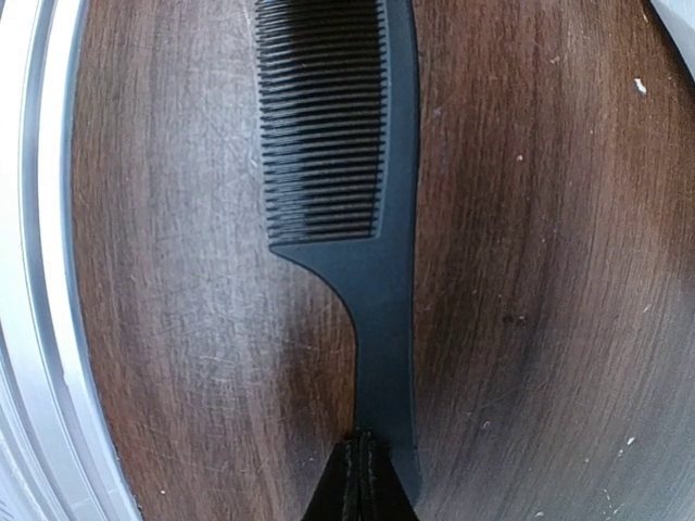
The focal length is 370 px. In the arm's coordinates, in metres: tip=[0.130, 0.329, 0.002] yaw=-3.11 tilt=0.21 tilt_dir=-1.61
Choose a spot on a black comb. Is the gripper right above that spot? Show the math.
Black comb: at (337, 59)
Where the gripper would land: (358, 452)
Gap right in the picture ≈ -0.003 m
Gap up in the picture ≈ 0.099 m
Picture right, in the arm's axes = (cos(yaw), sin(yaw)) = (cos(-3.11), sin(-3.11)) = (-1.000, -0.032)
Picture up, in the arm's axes = (-sin(yaw), cos(yaw)) = (0.032, -1.000)
Move = gap right * picture right + gap up * picture up = -0.003 * (-1.000, -0.032) + 0.099 * (0.032, -1.000) = (0.006, -0.099) m
New position = tip + move = (0.130, 0.329) + (0.006, -0.099) = (0.136, 0.230) m
Length of the move = sqrt(0.006^2 + (-0.099)^2) = 0.099 m
Lined up (within 0.02 m)? 0.099 >= 0.02, so no
